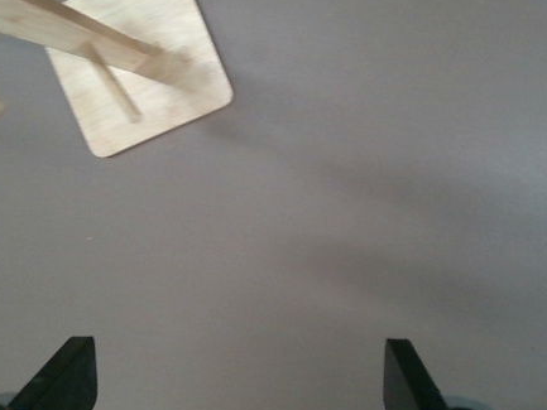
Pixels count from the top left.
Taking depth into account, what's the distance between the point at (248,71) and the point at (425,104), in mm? 182 millimeters
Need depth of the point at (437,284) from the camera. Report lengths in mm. 515 millimeters
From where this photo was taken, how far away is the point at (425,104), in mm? 488 millimeters
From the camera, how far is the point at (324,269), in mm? 521 millimeters
